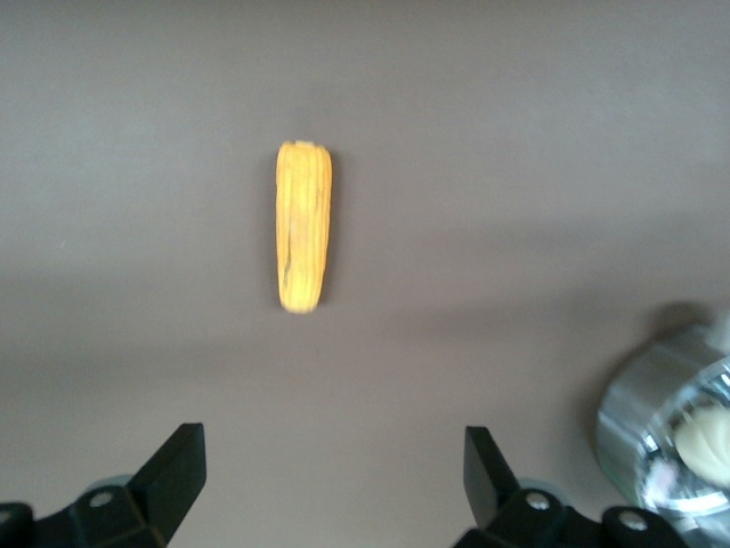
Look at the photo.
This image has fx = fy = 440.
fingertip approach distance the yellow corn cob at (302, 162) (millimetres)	231
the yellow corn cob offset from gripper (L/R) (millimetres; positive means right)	-43
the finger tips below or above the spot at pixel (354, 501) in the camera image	above
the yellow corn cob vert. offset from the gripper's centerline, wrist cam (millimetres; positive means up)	131
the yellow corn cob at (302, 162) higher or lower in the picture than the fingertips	higher
